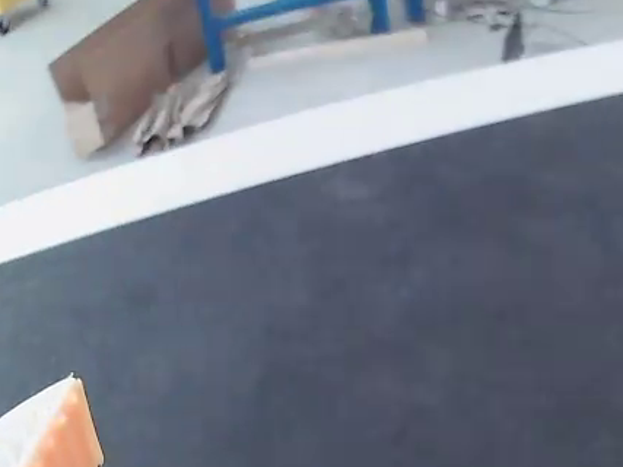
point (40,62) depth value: 391.3 centimeters
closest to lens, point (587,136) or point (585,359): point (585,359)
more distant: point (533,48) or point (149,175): point (533,48)
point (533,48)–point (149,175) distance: 229.1 centimeters
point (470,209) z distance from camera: 80.8 centimeters
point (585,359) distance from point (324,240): 29.7 centimeters
